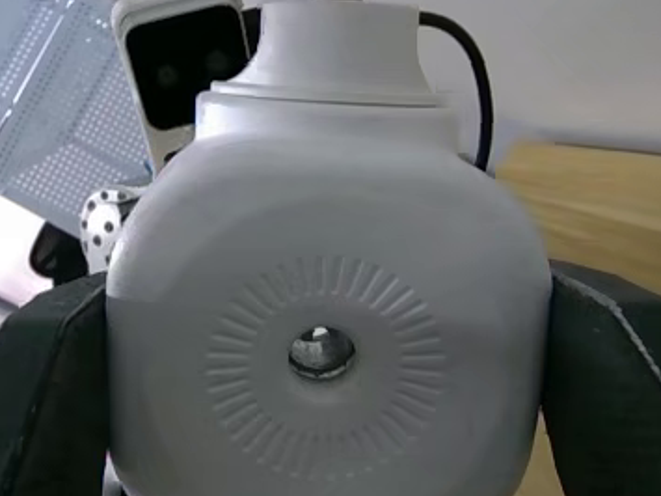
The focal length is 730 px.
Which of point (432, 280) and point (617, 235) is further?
point (617, 235)

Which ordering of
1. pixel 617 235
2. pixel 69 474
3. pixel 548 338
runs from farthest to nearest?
pixel 617 235 → pixel 548 338 → pixel 69 474

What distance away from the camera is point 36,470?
0.063 metres

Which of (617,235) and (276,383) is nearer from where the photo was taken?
(276,383)

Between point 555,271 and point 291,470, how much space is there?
4.3cm

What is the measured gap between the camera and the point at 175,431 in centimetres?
9.2

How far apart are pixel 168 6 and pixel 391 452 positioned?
184 mm

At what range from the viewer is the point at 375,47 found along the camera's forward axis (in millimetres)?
94

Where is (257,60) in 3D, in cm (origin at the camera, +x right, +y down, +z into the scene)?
(-1.0, -2.5, 9.8)

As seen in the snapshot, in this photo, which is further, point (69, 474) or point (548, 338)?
point (548, 338)

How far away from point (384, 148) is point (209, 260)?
2.5 cm

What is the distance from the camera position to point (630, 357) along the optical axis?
0.254 ft

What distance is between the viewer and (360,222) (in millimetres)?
88

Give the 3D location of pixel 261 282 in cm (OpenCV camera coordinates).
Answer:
(-0.8, 0.4, 8.8)

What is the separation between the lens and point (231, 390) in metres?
0.091

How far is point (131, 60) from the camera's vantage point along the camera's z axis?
23.7 cm

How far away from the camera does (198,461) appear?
3.66 inches

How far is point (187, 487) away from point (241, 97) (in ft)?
0.166

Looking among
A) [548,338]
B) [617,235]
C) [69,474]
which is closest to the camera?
[69,474]

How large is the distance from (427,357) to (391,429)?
0.011m

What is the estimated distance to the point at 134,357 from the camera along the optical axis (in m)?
0.089

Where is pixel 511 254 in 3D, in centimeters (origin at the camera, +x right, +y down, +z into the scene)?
(2.2, 0.1, 9.1)

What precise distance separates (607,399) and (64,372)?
0.192 ft
